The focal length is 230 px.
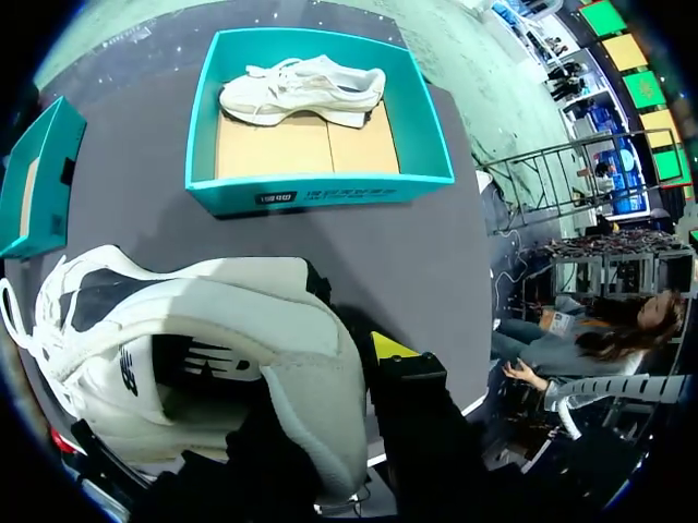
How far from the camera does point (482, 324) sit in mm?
547

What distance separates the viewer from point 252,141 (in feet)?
1.132

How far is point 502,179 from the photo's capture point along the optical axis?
5.929 ft

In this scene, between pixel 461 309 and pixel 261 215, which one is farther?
pixel 461 309

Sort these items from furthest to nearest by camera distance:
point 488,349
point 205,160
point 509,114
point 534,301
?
point 509,114, point 534,301, point 488,349, point 205,160

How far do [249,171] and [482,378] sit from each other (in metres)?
0.808

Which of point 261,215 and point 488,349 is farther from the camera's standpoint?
point 488,349

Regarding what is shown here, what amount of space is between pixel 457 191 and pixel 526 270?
2144 mm

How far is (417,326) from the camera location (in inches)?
17.99

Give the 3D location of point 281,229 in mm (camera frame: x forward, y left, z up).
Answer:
(367, 119, 35)

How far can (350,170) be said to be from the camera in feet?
1.346

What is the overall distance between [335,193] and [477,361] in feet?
1.942

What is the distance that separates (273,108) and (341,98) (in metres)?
0.114

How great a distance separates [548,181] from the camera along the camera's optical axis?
2166 mm

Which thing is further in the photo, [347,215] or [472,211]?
[472,211]

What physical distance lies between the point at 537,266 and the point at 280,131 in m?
2.798

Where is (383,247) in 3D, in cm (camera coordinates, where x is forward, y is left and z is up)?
(43.3, -5.5, 0.6)

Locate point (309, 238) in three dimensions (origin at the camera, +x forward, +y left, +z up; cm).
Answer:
(38.3, 7.5, 2.1)

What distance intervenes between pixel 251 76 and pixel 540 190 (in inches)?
130.75

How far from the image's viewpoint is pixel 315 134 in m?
0.389

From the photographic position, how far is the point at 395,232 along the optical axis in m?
0.445

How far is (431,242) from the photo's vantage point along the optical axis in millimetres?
479

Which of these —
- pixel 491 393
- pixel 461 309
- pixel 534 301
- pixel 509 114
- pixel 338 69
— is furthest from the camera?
pixel 509 114
